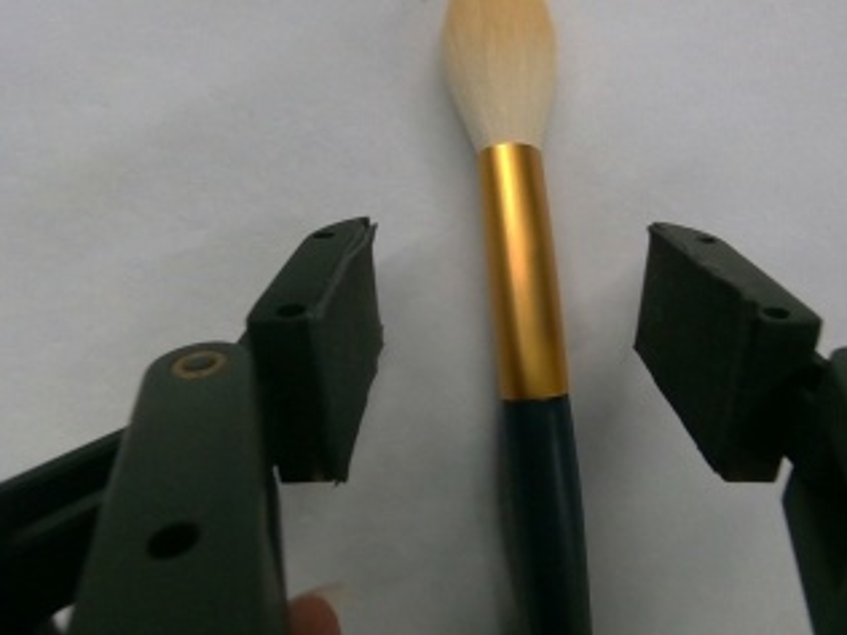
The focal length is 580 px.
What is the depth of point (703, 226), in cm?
12.1
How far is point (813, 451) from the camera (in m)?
0.07
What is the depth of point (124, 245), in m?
0.11
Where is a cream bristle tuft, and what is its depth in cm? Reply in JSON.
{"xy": [499, 36], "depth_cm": 10.2}
